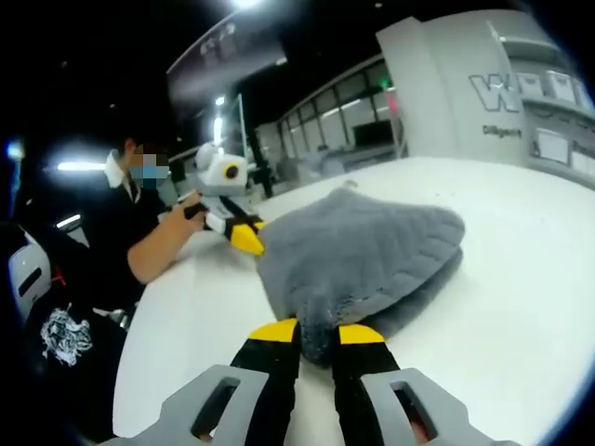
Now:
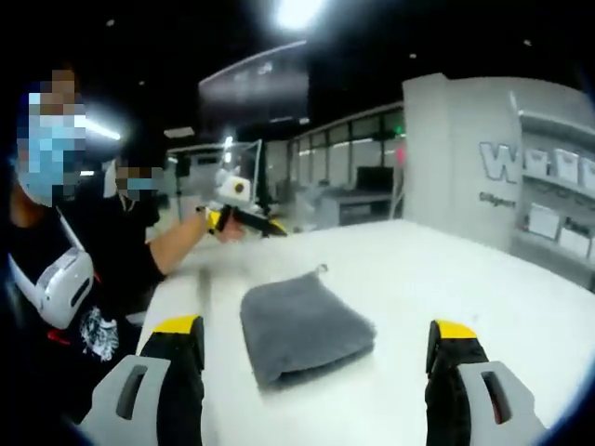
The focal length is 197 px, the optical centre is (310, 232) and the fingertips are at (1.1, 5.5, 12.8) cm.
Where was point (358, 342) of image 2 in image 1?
[449, 240]
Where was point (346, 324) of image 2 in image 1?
[421, 218]
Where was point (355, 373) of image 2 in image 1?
[457, 302]
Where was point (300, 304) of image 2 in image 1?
[340, 216]
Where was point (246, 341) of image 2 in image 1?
[268, 297]
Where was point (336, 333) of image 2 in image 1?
[413, 233]
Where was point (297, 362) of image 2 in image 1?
[364, 298]
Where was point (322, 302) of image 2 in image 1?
[369, 207]
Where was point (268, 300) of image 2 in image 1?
[291, 226]
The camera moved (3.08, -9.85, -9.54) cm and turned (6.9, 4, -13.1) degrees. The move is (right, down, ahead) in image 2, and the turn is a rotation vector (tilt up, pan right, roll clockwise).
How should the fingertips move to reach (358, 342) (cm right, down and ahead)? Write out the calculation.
In image 1: (449, 240)
Lens distortion: too large to triangulate
Depth ≈ 22.4 cm
Right of the camera ≈ 6.3 cm
Down from the camera ≈ 14.4 cm
From the fingertips = (right, down, depth) - fingertips = (6.3, 14.4, 22.4) - (1.1, 5.5, 12.8) = (5.2, 8.9, 9.6) cm
If I closed now, would that point be between the fingertips? no
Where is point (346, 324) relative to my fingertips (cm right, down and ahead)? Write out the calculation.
In image 1: (421, 218)
Lens distortion: too large to triangulate
Depth ≈ 24.4 cm
Right of the camera ≈ 4.9 cm
Down from the camera ≈ 12.5 cm
From the fingertips = (right, down, depth) - fingertips = (4.9, 12.5, 24.4) - (1.1, 5.5, 12.8) = (3.8, 7.0, 11.6) cm
If I closed now, would that point be between the fingertips? no
